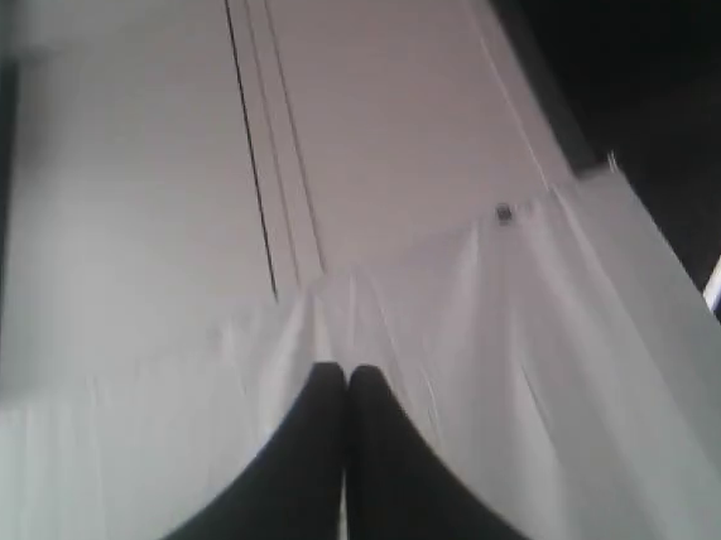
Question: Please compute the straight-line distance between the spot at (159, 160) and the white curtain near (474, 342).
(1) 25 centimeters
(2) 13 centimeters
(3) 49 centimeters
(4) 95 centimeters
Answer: 3

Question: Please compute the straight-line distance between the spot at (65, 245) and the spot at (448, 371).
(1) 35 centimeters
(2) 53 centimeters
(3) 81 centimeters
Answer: 2

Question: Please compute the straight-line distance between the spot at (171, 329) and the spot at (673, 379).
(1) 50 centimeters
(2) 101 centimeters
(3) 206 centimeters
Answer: 1

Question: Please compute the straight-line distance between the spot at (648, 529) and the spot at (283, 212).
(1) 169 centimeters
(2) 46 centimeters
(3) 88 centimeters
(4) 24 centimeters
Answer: 2

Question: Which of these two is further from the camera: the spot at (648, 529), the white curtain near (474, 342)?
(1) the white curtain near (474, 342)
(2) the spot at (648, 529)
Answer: 1

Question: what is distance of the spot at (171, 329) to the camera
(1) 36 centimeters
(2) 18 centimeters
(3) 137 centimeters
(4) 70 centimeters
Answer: 4

